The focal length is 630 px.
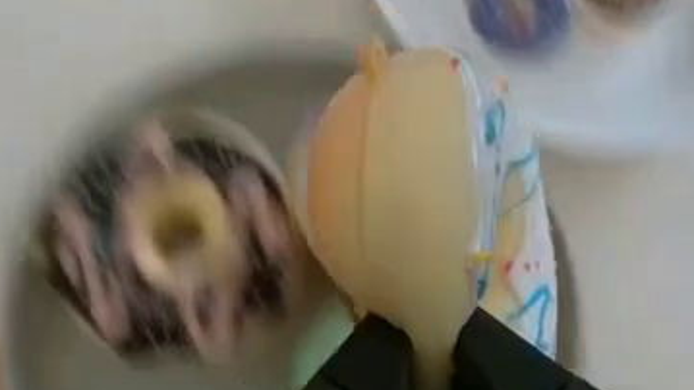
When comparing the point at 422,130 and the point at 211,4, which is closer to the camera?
the point at 422,130

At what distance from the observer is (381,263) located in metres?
0.089

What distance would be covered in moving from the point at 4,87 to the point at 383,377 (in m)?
0.213

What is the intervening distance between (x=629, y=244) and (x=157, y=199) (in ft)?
0.638

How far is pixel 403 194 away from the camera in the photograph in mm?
89

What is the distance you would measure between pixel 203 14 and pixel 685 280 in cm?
23.2

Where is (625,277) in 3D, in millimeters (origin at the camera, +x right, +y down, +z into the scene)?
(117, 35, 262)

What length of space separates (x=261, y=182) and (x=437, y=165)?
12.3cm

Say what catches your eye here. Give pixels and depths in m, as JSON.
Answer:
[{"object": "cream donut", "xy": [426, 176], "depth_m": 0.090}, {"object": "chocolate donut", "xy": [174, 236], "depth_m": 0.197}]

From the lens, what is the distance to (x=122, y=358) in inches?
7.47

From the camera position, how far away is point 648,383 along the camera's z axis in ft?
0.824

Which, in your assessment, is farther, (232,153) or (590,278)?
(590,278)

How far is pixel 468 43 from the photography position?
0.852ft

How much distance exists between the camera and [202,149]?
206mm

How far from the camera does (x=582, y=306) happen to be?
10.02 inches

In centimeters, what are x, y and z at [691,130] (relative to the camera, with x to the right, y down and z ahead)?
(14.1, -2.6, 25.7)

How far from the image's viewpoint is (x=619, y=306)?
25.8 centimetres

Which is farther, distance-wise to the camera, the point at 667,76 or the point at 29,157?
the point at 667,76
